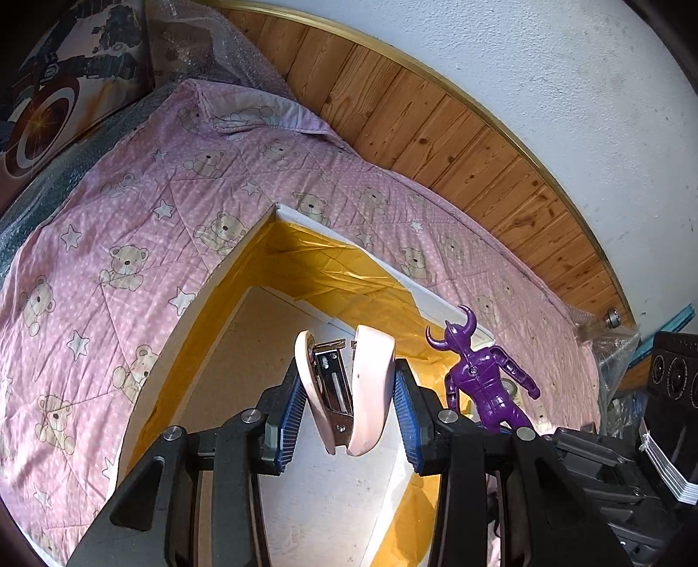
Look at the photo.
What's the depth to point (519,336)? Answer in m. approximately 0.464 m
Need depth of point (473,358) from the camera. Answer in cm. approximately 11.7 cm
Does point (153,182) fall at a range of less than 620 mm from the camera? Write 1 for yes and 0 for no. 1
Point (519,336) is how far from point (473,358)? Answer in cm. approximately 45.4 cm
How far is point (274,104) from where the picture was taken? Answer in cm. approximately 37.3 cm
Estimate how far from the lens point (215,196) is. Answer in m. approximately 0.299 m
